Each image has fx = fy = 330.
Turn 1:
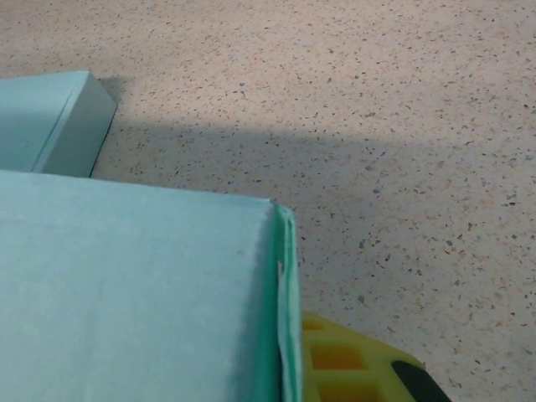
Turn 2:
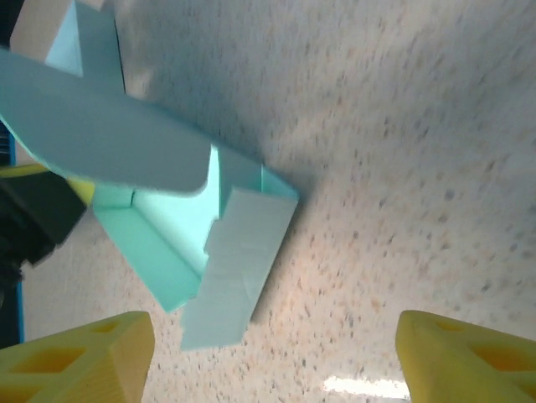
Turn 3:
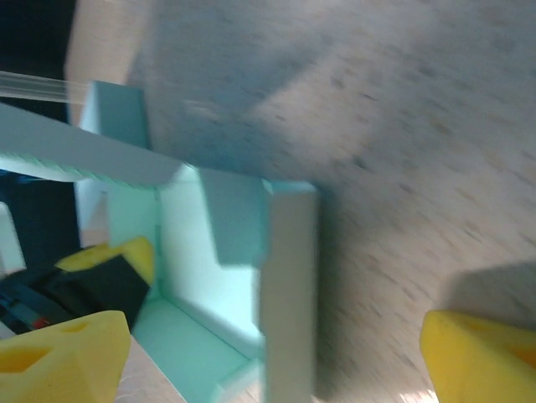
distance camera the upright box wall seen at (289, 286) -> Roughly 118 mm.
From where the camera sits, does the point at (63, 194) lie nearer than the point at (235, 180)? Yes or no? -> No.
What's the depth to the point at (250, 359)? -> 176 mm.
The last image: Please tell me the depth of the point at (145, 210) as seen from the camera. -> About 265 mm.
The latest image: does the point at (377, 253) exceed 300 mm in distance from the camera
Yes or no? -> No.
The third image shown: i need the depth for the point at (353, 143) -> Around 115 mm.
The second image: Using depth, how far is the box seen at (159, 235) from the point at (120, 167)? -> ~164 mm
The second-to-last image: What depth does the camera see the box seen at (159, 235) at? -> Roughly 279 mm.
